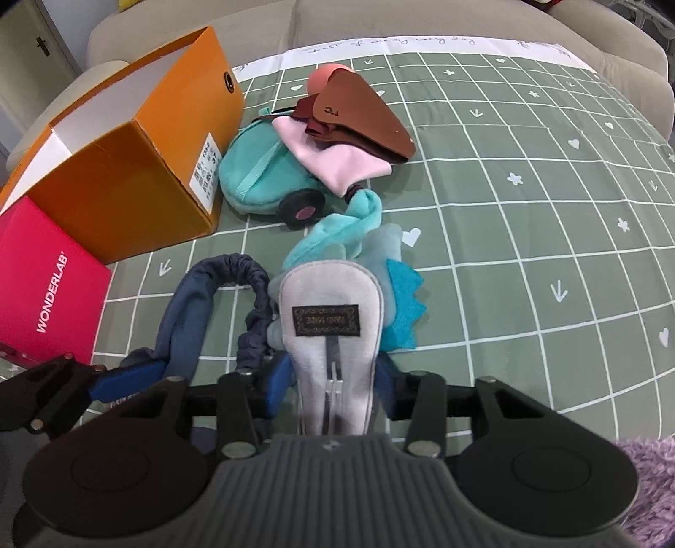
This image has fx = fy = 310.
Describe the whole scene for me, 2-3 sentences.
A table covered with a green cloth with a white grid, hearts and arrows sits in front of a beige sofa. On its left side are an open orange box, a red box, and a cluster of small soft items in teal, pink, brown and grey, plus a dark blue scrunched fabric loop. A black gripper with blue parts comes in from the bottom of the frame, and a bit of fluffy purple material shows at the lower right.

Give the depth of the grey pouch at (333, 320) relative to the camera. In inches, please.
5.2 in

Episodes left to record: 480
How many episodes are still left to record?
There are 480 episodes left to record.

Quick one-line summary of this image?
A gripper is holding or hovering right at a small pale grey zippered item, with plush-like pouches and two boxes nearby on a green grid-patterned cloth.

